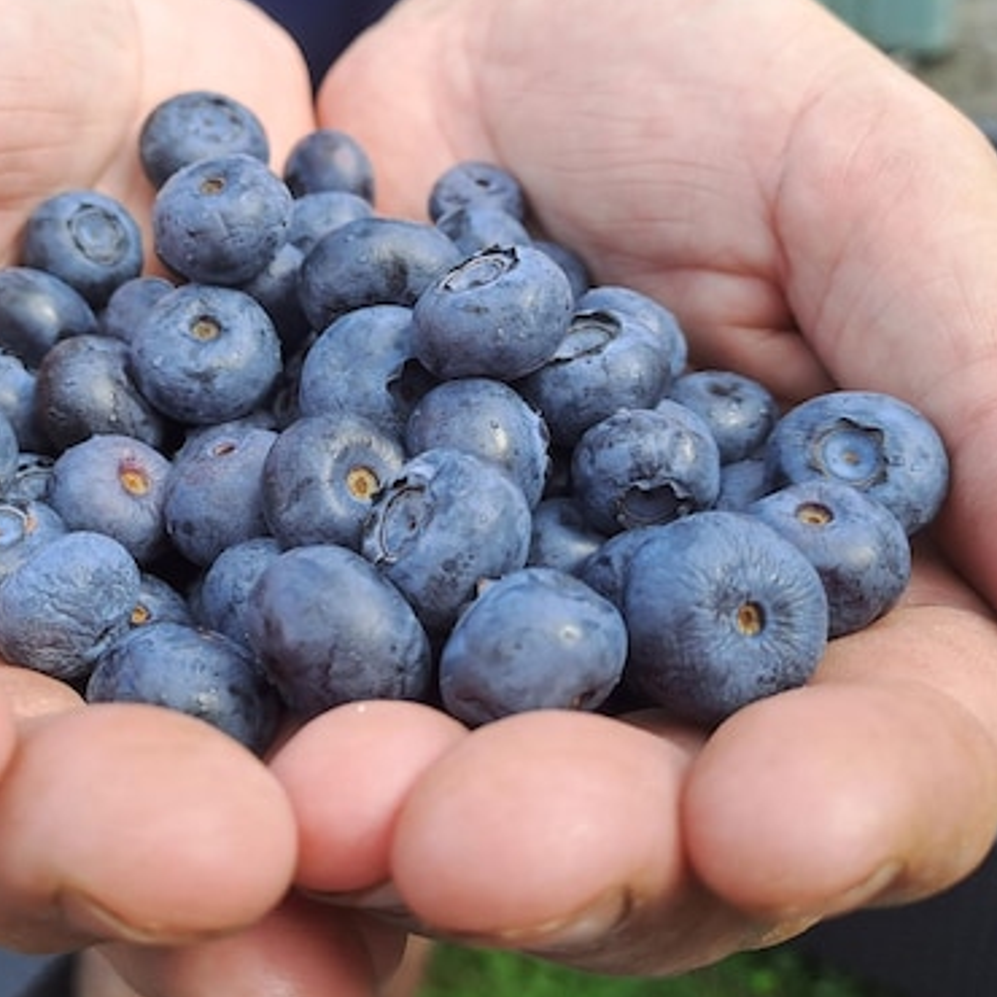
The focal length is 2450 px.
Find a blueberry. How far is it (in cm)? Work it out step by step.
Position in the image: (720, 615)
Edge pixels: (631, 677), (804, 559)
Size in pixels = √((804 - 631)² + (677 - 559)²) = 209 px
Physical size ≈ 1.6 cm
Depth = focal length × physical size / size in pixels = 2450 × 1.6 / 209 = 18.8 cm
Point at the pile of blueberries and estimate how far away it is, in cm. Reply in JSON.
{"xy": [370, 456], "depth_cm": 20.8}
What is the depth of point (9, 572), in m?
0.208
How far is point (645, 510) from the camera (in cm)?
21.0
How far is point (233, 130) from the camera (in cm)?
27.0
